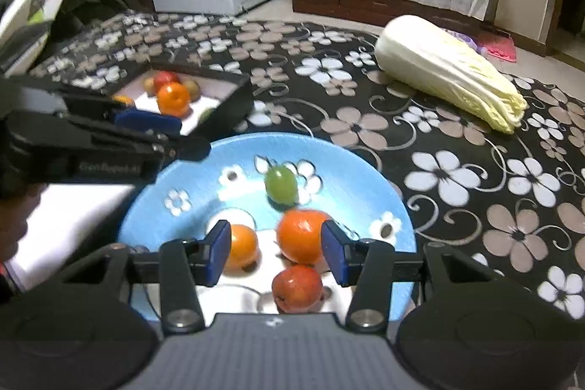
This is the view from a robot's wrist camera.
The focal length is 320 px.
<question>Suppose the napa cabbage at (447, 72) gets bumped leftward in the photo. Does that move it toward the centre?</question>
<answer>yes</answer>
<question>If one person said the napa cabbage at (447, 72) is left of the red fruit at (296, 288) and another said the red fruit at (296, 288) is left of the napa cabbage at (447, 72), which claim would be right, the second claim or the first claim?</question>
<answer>the second claim</answer>
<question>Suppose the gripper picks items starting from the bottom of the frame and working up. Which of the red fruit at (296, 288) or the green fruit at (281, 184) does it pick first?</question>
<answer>the red fruit</answer>
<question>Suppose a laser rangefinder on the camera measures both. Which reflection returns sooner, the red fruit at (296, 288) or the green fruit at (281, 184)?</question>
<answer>the red fruit</answer>
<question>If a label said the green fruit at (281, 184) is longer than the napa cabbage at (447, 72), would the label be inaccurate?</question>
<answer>yes</answer>
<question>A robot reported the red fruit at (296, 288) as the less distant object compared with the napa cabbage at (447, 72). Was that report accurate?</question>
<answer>yes</answer>
